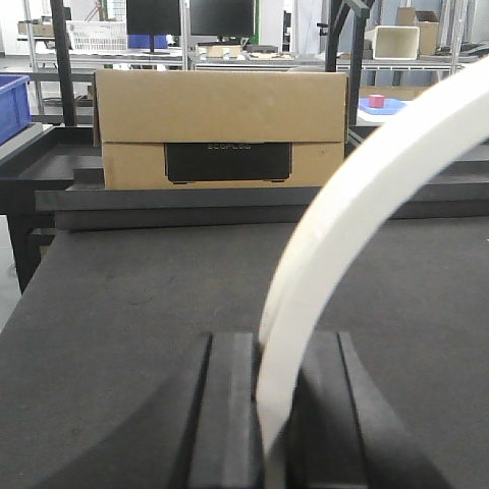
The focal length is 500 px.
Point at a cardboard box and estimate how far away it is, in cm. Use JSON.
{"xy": [179, 129], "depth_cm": 89.7}
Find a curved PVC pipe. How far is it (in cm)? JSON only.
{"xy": [476, 102], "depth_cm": 7.5}
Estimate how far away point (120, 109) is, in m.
0.87
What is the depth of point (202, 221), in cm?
94.2
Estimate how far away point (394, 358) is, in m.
0.60
